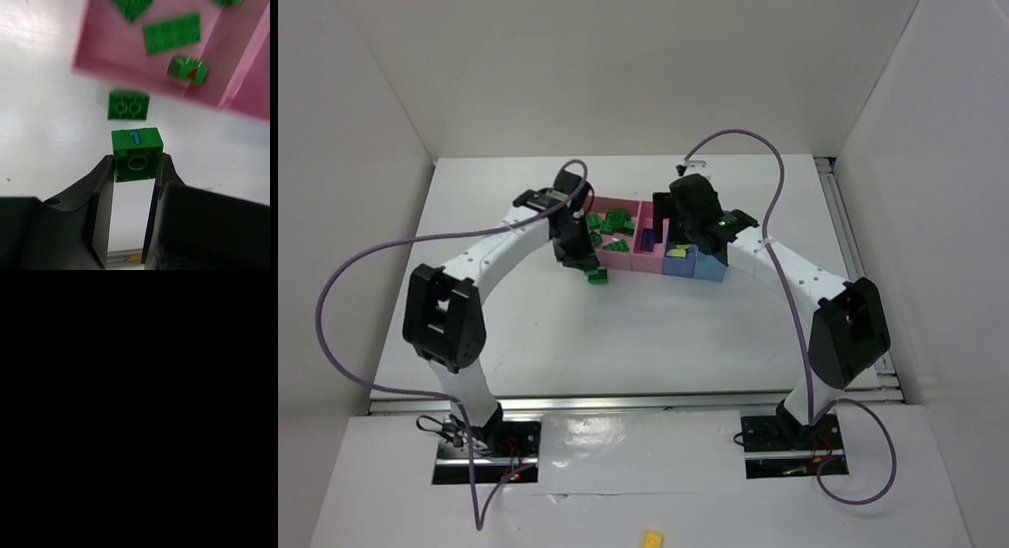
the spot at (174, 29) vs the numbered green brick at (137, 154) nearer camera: the numbered green brick at (137, 154)
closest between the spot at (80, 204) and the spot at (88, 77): the spot at (80, 204)
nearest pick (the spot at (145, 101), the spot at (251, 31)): the spot at (251, 31)
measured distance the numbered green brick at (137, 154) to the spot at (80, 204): 0.071m
